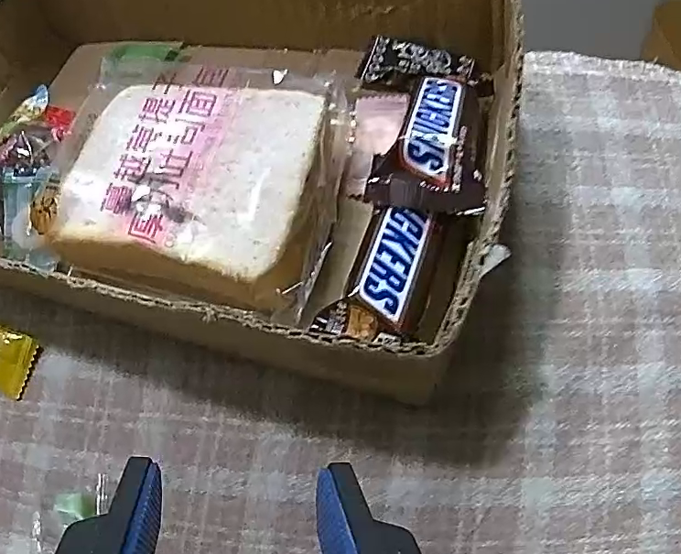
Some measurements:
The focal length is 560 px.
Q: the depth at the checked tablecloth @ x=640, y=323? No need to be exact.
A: The depth is 20 centimetres.
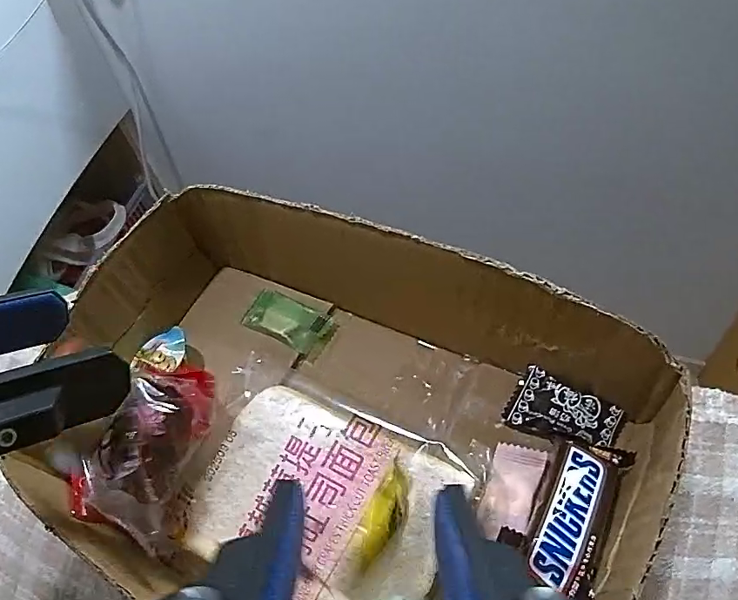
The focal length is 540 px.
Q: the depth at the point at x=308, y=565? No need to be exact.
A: The depth is 17 centimetres.
